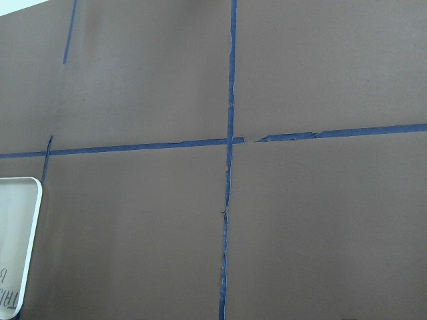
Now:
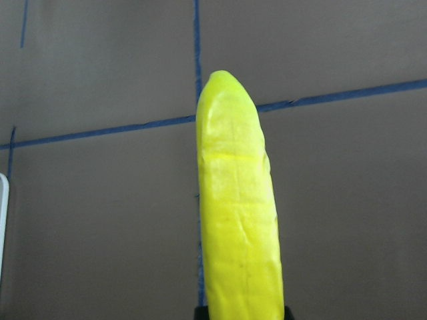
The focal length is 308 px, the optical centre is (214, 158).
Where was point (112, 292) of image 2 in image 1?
[137, 296]
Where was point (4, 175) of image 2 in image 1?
[38, 181]
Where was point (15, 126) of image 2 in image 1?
[52, 135]
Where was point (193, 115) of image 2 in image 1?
[223, 139]
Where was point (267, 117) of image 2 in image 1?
[292, 145]
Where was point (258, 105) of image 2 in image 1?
[285, 134]
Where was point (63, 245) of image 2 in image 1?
[92, 249]
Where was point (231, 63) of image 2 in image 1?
[262, 94]
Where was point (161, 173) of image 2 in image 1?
[190, 188]
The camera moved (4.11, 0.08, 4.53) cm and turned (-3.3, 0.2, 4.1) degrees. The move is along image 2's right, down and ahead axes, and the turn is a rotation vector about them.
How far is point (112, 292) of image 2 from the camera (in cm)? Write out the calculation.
In image 1: (137, 296)
Lens distortion: small
Corrected for the turn = (137, 296) rotated by (3.3, -0.2, -4.1) degrees = (147, 280)
Parallax in x = 147 - 112 = 35 px
Pixels from centre = 147 - 214 = -67 px
Depth = (focal length * move right - pixels from centre * move ahead) / parallax = (308 * 4.11 - (-67) * 4.53) / 35 = (1265.88 - (-303.51)) / 35 = 1569.39 / 35 = 44.8 cm
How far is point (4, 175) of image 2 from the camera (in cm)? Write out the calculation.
In image 1: (38, 181)
Lens distortion: small
Corrected for the turn = (38, 181) rotated by (3.3, -0.2, -4.1) degrees = (39, 176)
Parallax in x = 39 - 4 = 35 px
Pixels from centre = 39 - 214 = -175 px
Depth = (focal length * move right - pixels from centre * move ahead) / parallax = (308 * 4.11 - (-175) * 4.53) / 35 = (1265.88 - (-792.75)) / 35 = 2058.63 / 35 = 58.8 cm
